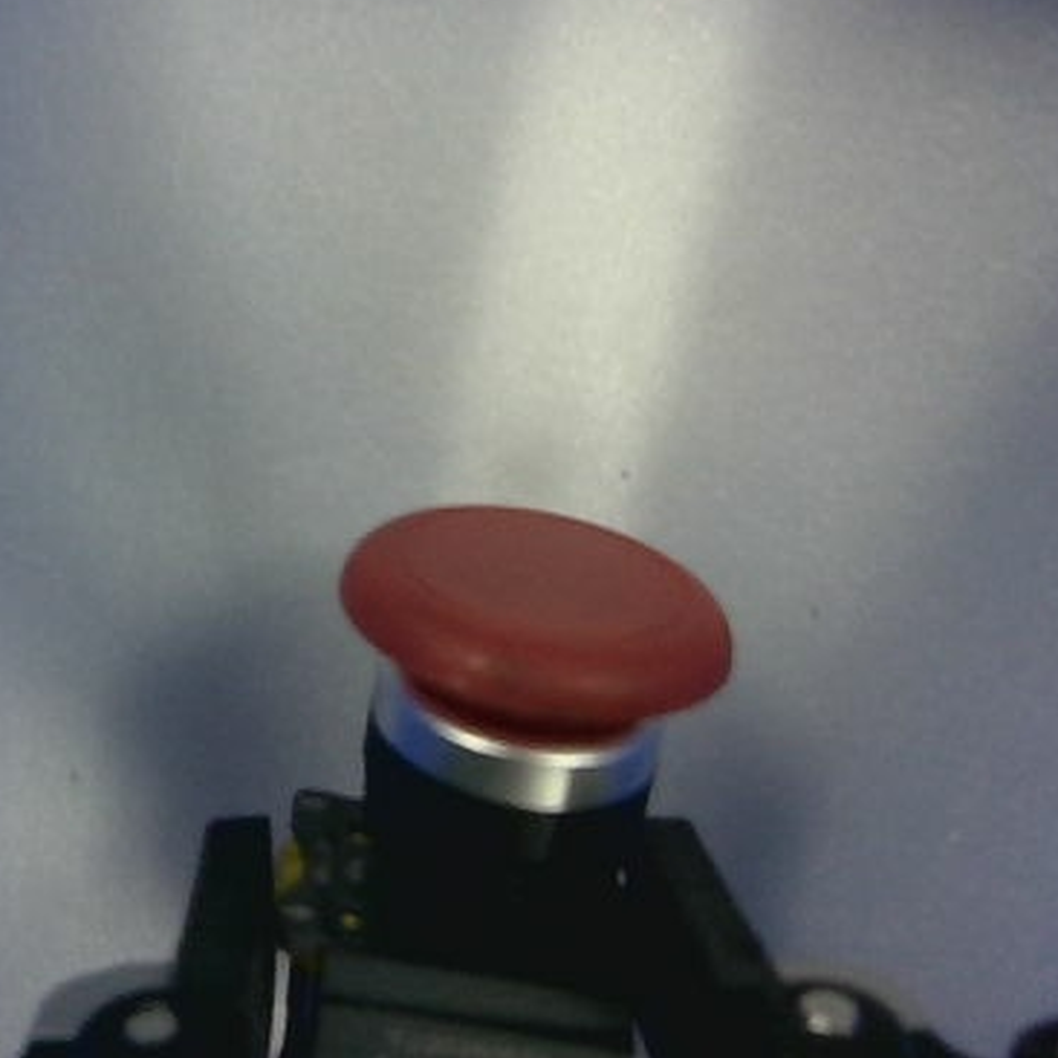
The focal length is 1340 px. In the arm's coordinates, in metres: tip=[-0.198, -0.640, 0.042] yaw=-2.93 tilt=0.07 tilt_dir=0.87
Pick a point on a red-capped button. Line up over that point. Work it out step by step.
Red-capped button: at (533, 625)
Where the gripper would land: (448, 900)
Offset right in the picture ≈ 0.009 m
Offset up in the picture ≈ 0.040 m
Picture right, in the arm's axes = (cos(yaw), sin(yaw)) = (cos(-2.93), sin(-2.93)) = (-0.978, -0.210)
Picture up, in the arm's axes = (-sin(yaw), cos(yaw)) = (0.210, -0.978)
Move = offset right · picture right + offset up · picture up = 0.009 · (-0.978, -0.210) + 0.040 · (0.210, -0.978) = (0.000, -0.041) m
Target = tip + move = (-0.198, -0.640) + (0.000, -0.041) = (-0.198, -0.681) m
Distance to move = √(0.000² + (-0.041)²) = 0.041 m
Lined up already (within 0.02 m)? 0.041 ≥ 0.02, so no
